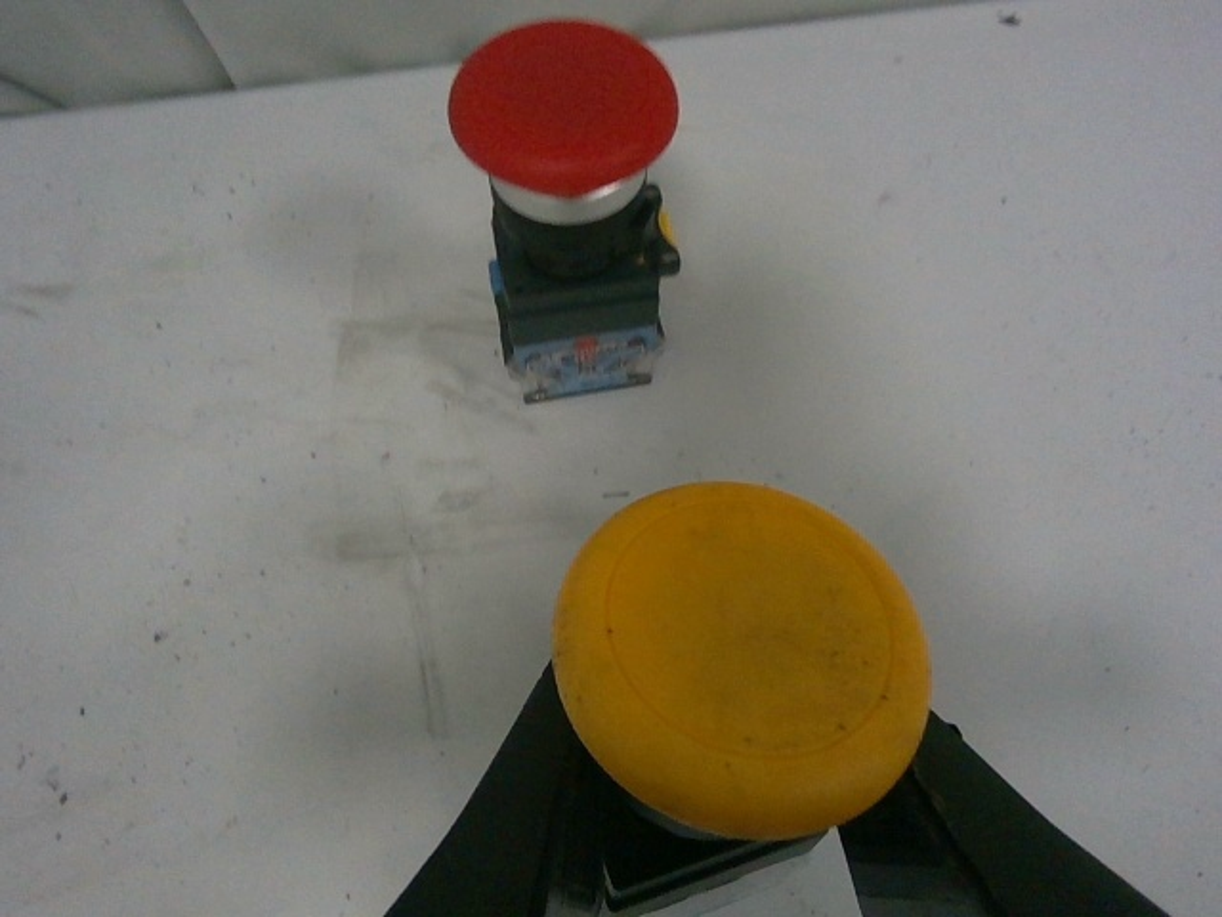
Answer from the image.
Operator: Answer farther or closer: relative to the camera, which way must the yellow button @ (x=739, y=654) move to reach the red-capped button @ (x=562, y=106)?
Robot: farther
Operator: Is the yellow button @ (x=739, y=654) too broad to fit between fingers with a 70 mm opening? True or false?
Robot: false
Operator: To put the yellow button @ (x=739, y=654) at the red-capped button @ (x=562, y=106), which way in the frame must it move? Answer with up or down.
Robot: up
